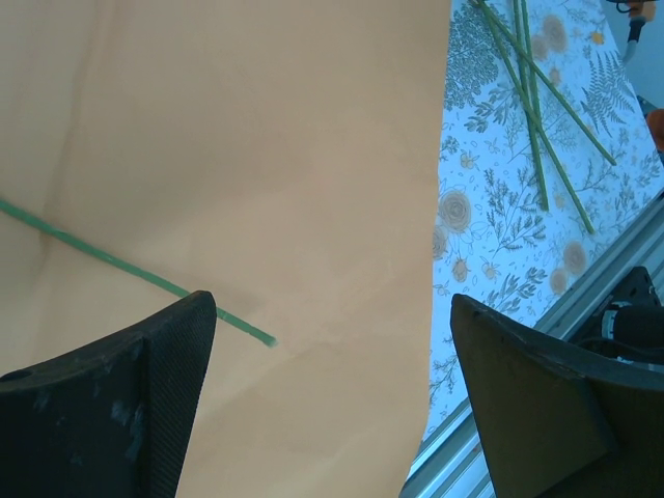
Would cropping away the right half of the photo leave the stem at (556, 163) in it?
no
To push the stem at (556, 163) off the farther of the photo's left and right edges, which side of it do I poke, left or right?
right
